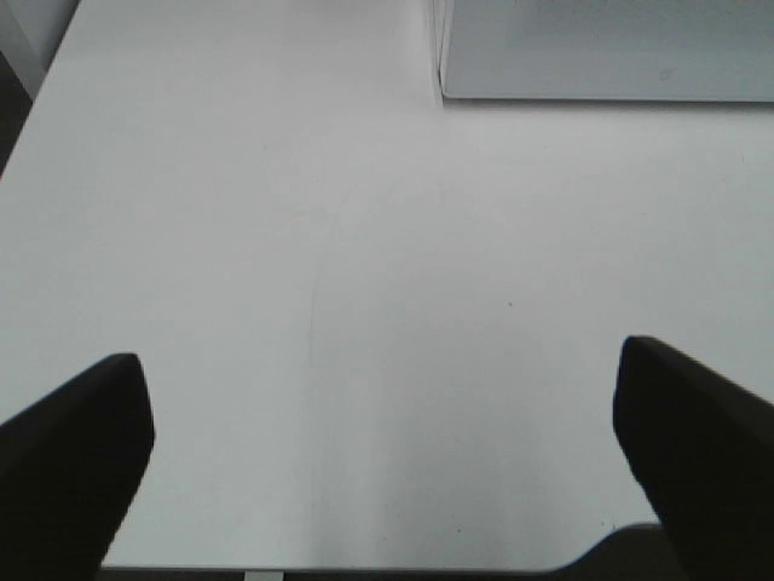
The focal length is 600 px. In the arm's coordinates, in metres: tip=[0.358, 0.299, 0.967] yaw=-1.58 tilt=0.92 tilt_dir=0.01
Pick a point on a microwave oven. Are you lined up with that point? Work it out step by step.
Microwave oven: pixel (605, 50)
Where the gripper would land if it went straight down: (386, 556)
Offset right in the picture ≈ 0.168 m
Offset up in the picture ≈ 0.347 m
Picture right, in the arm's axes = (cos(yaw), sin(yaw)) = (cos(-1.58), sin(-1.58)) = (-0.009, -1.000)
Picture up, in the arm's axes = (-sin(yaw), cos(yaw)) = (1.000, -0.009)
Move = offset right × picture right + offset up × picture up = 0.168 × (-0.009, -1.000) + 0.347 × (1.000, -0.009) = (0.345, -0.171) m
New position = tip + move = (0.358, 0.299) + (0.345, -0.171) = (0.703, 0.128) m
Distance to move = √(0.345² + (-0.171)²) = 0.385 m
Lined up (within 0.02 m)? 0.385 ≥ 0.02, so no
